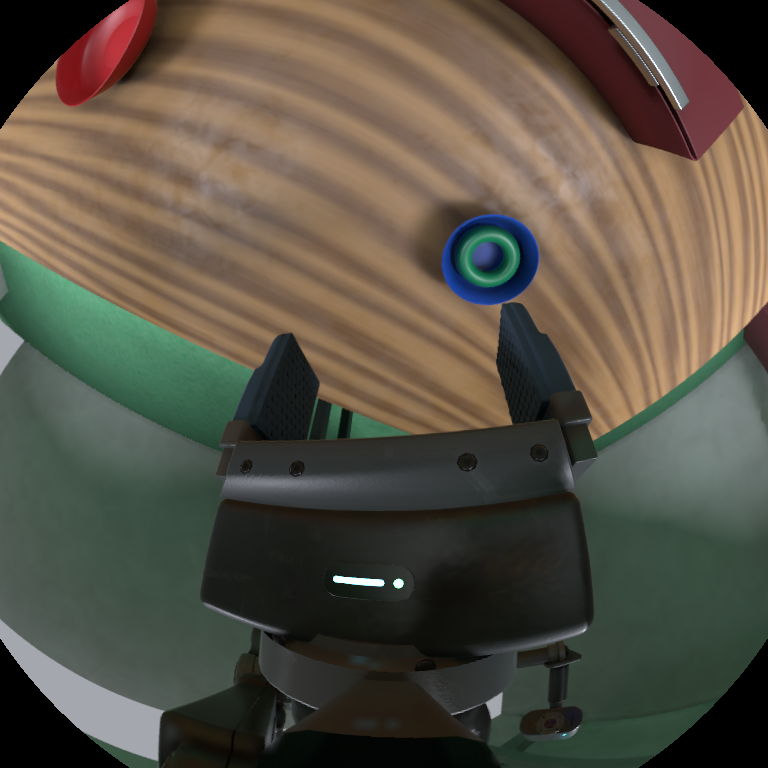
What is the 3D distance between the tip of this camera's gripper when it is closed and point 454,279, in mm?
178

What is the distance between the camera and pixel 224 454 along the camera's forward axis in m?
0.086

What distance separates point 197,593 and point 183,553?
17.51 inches

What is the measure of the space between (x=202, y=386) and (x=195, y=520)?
157.2 cm

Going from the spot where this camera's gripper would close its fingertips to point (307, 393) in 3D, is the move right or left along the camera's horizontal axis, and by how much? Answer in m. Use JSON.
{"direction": "left", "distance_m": 0.045}

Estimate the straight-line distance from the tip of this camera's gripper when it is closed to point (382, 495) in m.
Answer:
0.083

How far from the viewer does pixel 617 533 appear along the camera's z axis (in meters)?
1.851

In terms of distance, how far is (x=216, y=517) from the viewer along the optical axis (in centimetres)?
6.2

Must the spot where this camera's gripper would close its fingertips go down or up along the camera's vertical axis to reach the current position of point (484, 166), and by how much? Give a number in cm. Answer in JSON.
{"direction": "up", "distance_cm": 18.6}

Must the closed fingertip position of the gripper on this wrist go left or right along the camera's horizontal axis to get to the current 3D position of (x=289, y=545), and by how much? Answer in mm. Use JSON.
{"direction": "left", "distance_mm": 29}

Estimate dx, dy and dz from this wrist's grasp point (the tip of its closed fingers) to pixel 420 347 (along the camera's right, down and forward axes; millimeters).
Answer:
(43, -32, 245)

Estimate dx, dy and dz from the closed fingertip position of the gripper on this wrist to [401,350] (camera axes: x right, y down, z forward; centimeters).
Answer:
(1.7, -2.9, 25.1)

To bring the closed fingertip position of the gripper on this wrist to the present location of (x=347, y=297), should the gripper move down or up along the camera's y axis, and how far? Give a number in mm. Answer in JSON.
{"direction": "up", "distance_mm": 86}

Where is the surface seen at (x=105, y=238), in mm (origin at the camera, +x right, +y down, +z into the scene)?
(-407, -213, 216)

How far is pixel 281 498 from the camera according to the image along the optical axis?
0.064 meters

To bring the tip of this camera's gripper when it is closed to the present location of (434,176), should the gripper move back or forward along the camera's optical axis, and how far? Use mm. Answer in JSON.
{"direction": "forward", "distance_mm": 76}

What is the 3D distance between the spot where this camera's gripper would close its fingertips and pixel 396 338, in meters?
0.239

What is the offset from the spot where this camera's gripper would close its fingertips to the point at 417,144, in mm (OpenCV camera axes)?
(23, -198, 53)

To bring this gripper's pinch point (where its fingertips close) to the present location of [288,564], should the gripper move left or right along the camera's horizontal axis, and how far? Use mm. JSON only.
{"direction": "left", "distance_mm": 29}

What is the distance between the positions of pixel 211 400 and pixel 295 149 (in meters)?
2.278
